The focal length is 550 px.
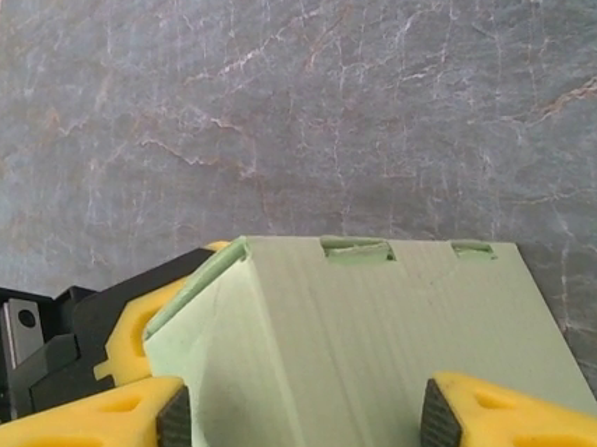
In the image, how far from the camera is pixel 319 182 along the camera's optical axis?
0.213m

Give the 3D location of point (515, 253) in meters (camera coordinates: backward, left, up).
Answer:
(-0.157, -0.062, -0.009)

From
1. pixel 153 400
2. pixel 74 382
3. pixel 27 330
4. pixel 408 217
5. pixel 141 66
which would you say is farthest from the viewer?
pixel 141 66

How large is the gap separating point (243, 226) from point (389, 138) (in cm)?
8.2

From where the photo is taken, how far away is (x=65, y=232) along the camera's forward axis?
1.213 feet

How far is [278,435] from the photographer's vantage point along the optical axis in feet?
0.269

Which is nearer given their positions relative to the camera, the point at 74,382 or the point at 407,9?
the point at 74,382

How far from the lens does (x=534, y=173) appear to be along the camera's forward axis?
15.6 cm

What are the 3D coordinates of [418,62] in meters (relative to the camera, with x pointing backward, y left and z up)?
(-0.184, -0.041, 0.055)

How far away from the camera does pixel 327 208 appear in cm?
21.0

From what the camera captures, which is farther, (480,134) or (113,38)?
(113,38)

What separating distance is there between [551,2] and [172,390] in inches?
5.74

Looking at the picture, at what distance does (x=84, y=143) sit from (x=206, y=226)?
0.146 metres

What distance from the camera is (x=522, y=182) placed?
0.158 meters

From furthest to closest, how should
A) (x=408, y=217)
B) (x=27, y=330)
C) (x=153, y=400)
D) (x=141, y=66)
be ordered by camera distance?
(x=141, y=66) → (x=408, y=217) → (x=27, y=330) → (x=153, y=400)

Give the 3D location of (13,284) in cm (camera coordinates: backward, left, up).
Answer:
(-42.9, 22.3, -4.7)

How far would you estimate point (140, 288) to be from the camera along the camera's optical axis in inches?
5.46

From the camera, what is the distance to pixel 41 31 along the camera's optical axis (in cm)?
42.2

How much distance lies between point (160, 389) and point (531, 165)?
0.121m

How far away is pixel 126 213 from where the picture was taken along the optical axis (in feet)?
1.032

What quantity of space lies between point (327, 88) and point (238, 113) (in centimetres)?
5.4
